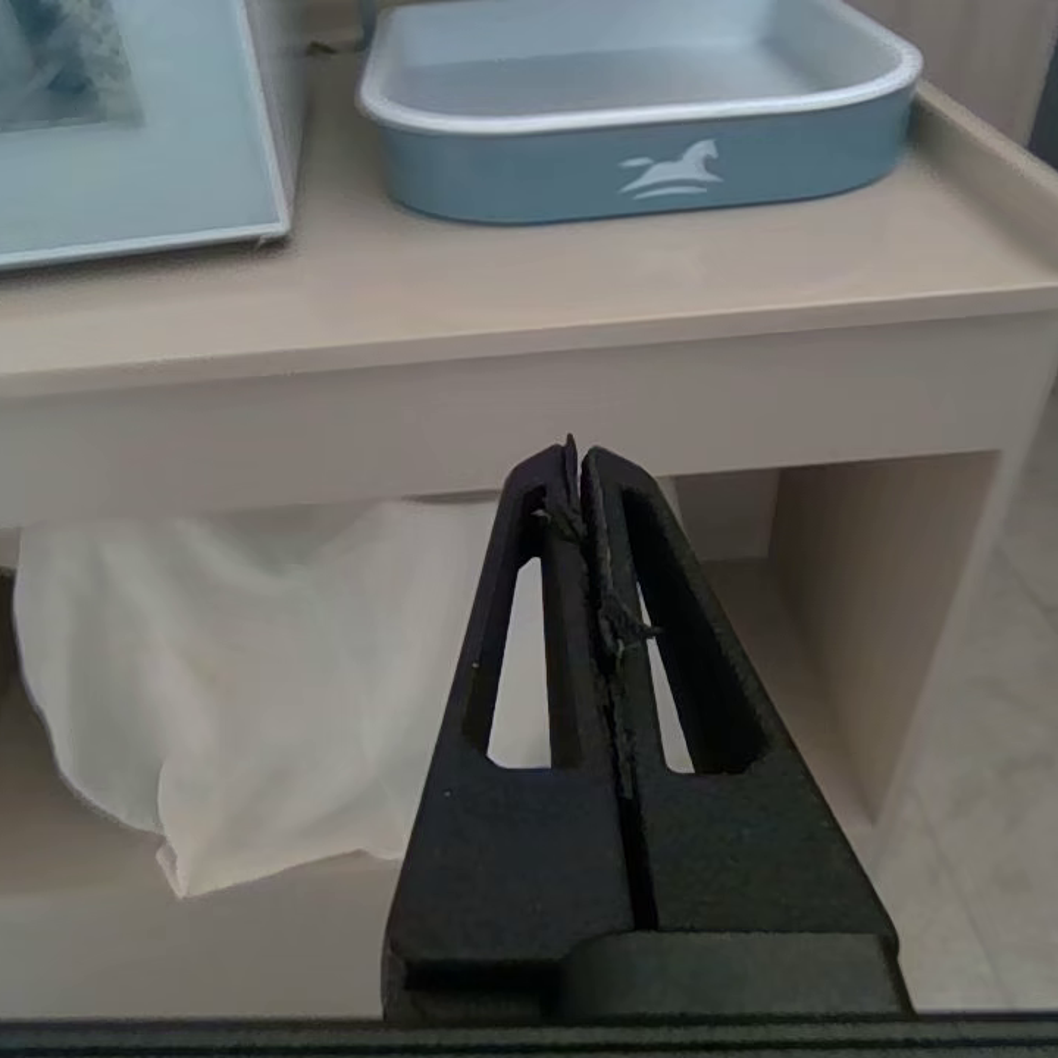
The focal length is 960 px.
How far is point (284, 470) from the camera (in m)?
0.518
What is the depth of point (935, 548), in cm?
63.0
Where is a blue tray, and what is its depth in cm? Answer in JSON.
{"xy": [642, 141], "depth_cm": 52.6}
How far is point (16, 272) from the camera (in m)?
0.541
